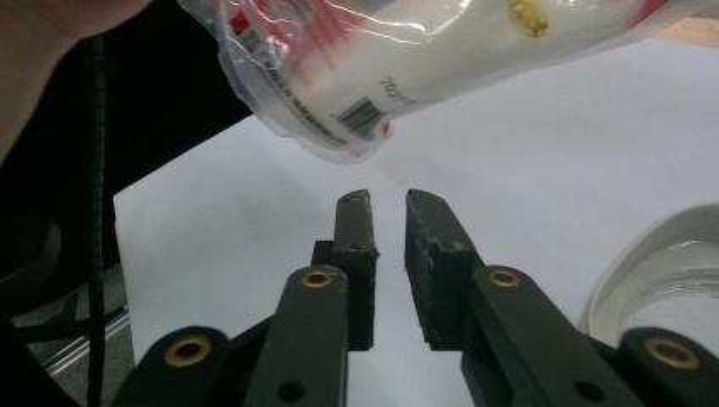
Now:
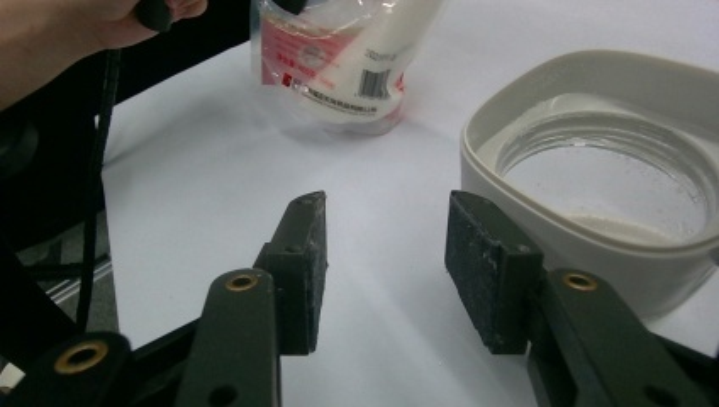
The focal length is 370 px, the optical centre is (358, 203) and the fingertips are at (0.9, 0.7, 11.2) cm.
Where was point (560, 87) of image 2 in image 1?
[686, 235]
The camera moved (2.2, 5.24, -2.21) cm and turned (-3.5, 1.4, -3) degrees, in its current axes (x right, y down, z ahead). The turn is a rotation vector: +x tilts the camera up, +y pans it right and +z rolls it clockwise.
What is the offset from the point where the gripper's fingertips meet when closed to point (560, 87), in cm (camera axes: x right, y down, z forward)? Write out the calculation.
Same point in image 1: (686, 235)
Lens distortion: small
Corrected for the turn = (686, 235) rotated by (3.5, -1.4, 3) degrees = (667, 228)
Parallax in y = 228 − 87 = 141 px
Pixels from centre = 228 − 203 = 25 px
Depth = (focal length × move down − pixels from centre × move ahead) / parallax = (370 × 5.24 − 25 × (-2.21)) / 141 = (1938.8 − (-55.25)) / 141 = 1994.05 / 141 = 14.1 cm
Right of the camera = (x − centre x) × depth / focal length = (560 − 358) × 14.1 / 370 = 7.7 cm
Down from the camera = (y − centre y) × depth / focal length = (87 − 203) × 14.1 / 370 = -4.4 cm
From the fingertips = (right, down, depth) − fingertips = (7.7, -4.4, 14.1) − (0.9, 0.7, 11.2) = (6.8, -5.1, 2.9) cm
Between the fingers? no
